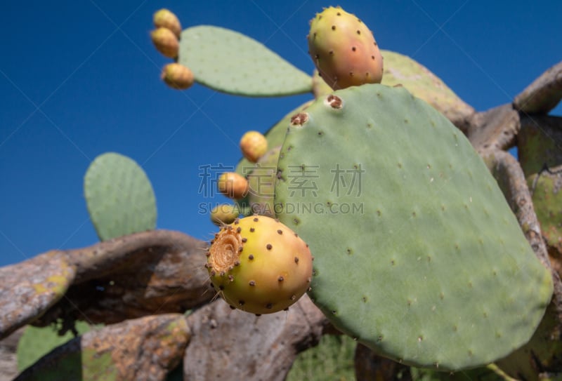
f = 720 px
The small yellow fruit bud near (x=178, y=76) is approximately 3.6 centimeters in width.
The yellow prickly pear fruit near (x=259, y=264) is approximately 5.7 centimeters in width.
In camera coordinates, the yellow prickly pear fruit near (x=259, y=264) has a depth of 42.5 centimeters.
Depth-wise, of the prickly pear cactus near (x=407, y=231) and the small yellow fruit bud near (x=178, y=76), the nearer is the prickly pear cactus.
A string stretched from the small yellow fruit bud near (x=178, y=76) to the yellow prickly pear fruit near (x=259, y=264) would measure 65.2 centimeters.
